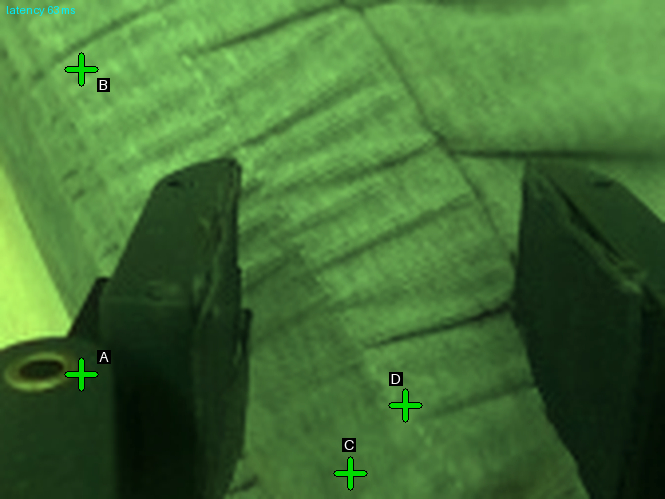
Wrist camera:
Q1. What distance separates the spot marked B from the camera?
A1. 5.8 in

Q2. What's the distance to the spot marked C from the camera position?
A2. 4.0 in

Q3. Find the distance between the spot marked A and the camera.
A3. 2.7 in

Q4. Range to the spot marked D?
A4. 4.0 in

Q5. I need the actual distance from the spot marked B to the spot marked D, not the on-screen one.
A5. 3.3 in

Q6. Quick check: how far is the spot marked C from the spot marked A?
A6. 1.7 in

